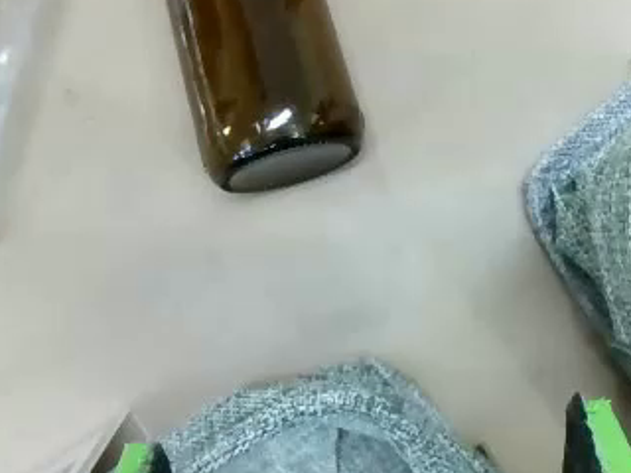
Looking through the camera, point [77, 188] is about 27.9 cm away.
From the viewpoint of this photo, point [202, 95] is 22.8 cm away.
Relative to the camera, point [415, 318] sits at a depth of 25.0 cm.
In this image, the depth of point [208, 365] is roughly 26.2 cm.
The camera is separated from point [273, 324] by 25.9 cm.
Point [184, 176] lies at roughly 27.1 cm from the camera.
